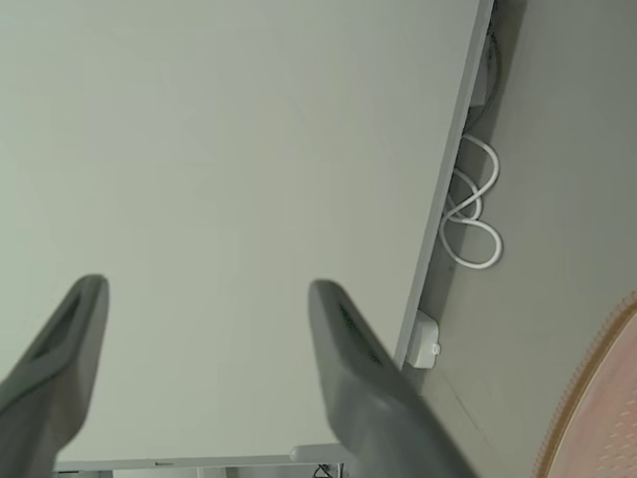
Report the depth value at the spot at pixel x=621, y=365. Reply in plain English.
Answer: It's roughly 0.450 m from the lens.
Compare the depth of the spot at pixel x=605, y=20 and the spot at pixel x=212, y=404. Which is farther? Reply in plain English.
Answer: Looks like the spot at pixel x=212, y=404.
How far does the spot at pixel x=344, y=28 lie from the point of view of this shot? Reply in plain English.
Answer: It's 0.696 m away.
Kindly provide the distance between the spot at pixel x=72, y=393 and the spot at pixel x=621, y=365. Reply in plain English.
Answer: 0.472 m or so.
